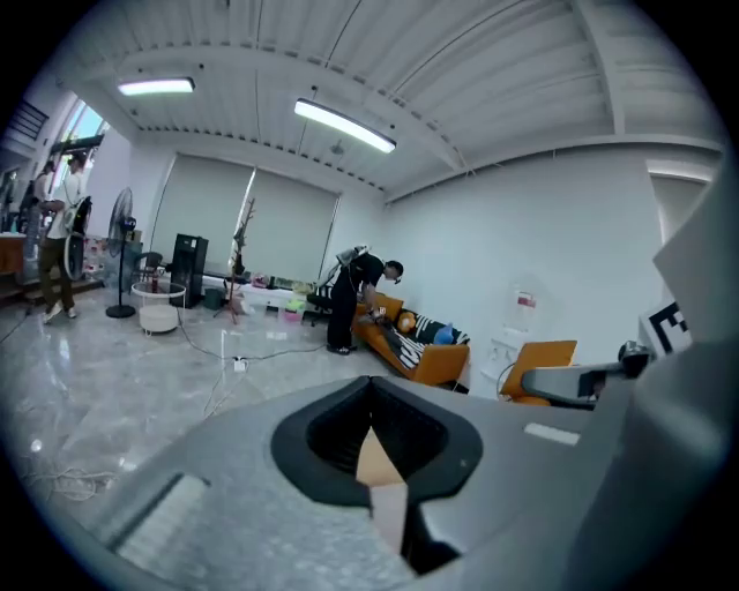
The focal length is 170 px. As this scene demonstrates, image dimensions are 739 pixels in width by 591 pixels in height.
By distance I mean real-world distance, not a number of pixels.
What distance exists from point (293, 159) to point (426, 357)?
3854 mm

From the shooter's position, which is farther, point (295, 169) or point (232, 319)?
point (295, 169)

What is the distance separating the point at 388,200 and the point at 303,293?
264.0 cm

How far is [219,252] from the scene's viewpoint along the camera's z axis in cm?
260.0

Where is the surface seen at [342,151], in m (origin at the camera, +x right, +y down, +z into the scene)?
(-0.357, -1.946, 1.939)

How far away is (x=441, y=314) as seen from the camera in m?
2.089

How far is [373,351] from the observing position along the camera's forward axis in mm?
2403

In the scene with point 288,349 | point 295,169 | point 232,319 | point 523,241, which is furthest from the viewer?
point 295,169

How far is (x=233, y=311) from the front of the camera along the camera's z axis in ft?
7.612

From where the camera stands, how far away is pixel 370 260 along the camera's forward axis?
1.907 meters

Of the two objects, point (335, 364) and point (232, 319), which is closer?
point (335, 364)

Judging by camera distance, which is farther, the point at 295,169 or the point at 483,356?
the point at 295,169

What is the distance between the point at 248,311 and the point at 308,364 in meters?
1.677

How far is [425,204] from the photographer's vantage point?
2.613 m

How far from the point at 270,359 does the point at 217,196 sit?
3151mm

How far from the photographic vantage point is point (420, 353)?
1532 mm

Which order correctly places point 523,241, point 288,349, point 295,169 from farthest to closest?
point 295,169 → point 288,349 → point 523,241

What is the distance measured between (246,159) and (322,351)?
3598 mm

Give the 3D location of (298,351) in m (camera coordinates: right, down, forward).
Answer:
(-0.809, 0.638, 1.875)

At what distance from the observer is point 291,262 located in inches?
127.02

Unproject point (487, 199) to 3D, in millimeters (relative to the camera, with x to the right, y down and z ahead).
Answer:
(1407, -1152, 1675)

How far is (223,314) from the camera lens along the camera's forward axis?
7.146 feet

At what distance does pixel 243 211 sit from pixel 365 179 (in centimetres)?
246.7
